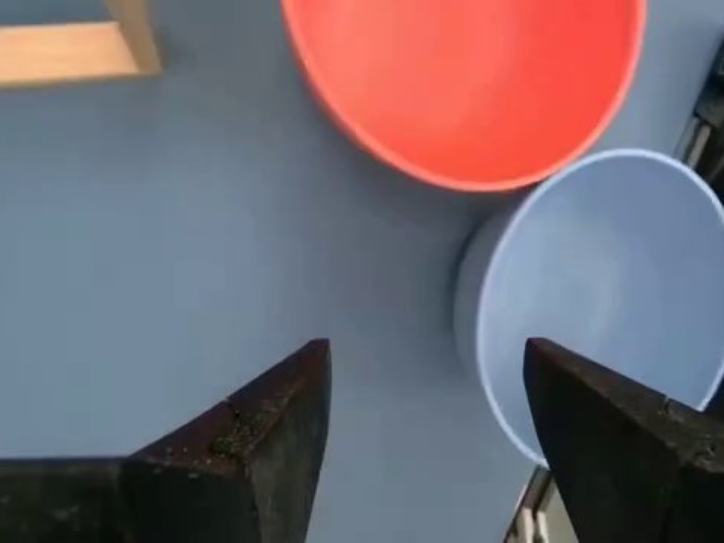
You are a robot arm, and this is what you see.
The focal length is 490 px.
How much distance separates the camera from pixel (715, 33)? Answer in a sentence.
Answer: Its depth is about 31.7 centimetres.
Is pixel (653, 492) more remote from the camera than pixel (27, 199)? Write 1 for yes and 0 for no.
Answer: 0
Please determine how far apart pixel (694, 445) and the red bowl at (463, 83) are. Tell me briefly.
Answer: 23.0 centimetres or so.
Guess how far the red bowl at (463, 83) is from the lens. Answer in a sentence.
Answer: The red bowl at (463, 83) sits about 25.4 centimetres away.
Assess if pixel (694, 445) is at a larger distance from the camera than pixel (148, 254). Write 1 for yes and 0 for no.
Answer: 0
